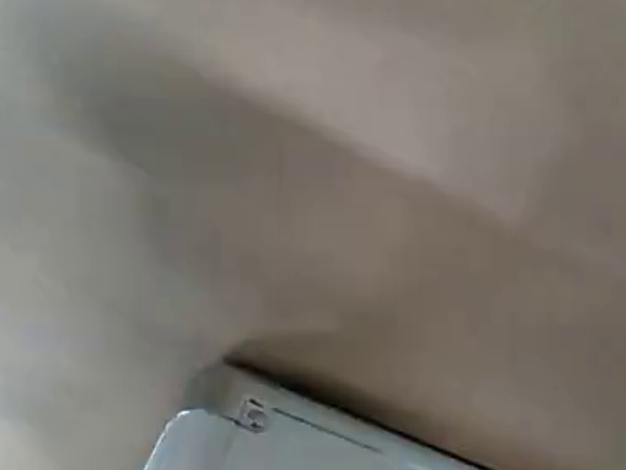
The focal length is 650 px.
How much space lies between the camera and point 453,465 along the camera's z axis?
0.614ft

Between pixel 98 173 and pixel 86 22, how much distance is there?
0.04 metres

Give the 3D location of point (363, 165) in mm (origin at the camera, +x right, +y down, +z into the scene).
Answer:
(11, -15, 147)

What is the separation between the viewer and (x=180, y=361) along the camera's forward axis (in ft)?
0.64

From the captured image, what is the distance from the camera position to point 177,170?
0.16m

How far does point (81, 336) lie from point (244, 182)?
0.263 feet

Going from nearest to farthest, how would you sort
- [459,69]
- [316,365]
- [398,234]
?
1. [459,69]
2. [398,234]
3. [316,365]

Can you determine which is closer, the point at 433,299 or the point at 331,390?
the point at 433,299

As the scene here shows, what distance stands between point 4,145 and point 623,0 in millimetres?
138

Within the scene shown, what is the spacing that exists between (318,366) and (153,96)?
87 millimetres

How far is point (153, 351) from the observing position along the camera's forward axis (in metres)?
0.19

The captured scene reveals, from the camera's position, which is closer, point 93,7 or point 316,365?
point 93,7

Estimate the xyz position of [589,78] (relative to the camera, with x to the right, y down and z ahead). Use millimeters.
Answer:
(54, -30, 128)

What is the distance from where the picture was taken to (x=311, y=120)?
143mm

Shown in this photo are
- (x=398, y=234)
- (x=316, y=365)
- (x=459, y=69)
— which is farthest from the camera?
(x=316, y=365)

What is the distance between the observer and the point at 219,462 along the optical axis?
15.6cm

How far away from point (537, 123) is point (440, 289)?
0.157 ft

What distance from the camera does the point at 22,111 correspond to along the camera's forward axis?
0.506 ft

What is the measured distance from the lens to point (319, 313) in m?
0.17

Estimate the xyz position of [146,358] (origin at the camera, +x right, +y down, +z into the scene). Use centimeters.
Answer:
(-5.1, 3.8, 19.7)

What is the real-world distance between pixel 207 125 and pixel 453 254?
0.07m

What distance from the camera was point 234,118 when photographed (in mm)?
146
